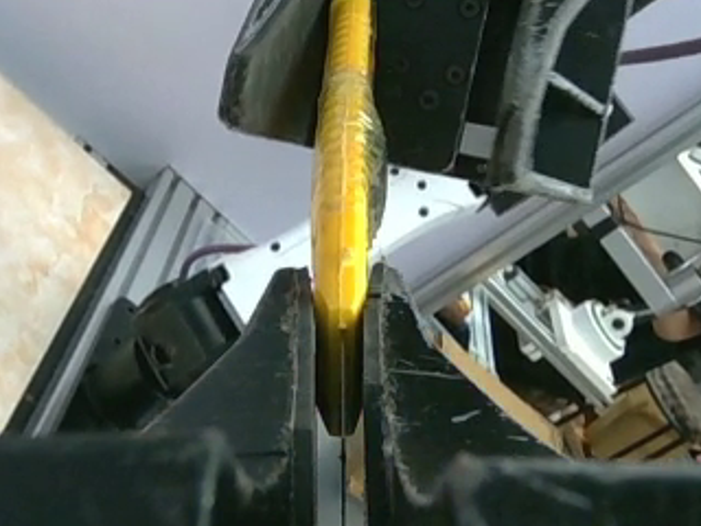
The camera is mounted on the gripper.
**Question:** If I'm looking through this camera, how far away is the yellow knife near [342, 123] (centimetres)?
**Answer:** 15.3cm

**Question:** Taking depth into account, what's the distance between point [592, 16] and point [669, 424] (centimetres)?
**Answer:** 262.2cm

**Question:** So how far away from us is point [226, 134] in this picture (centimetres)?
**Answer:** 89.0cm

**Question:** depth from camera for point [559, 378]
Give it in centimetres.
**Answer:** 158.3cm

